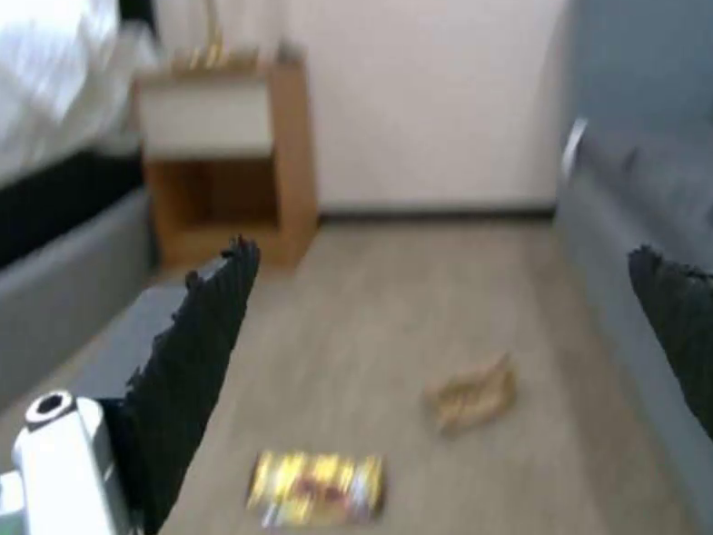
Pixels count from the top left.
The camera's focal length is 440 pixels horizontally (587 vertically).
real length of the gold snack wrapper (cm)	21
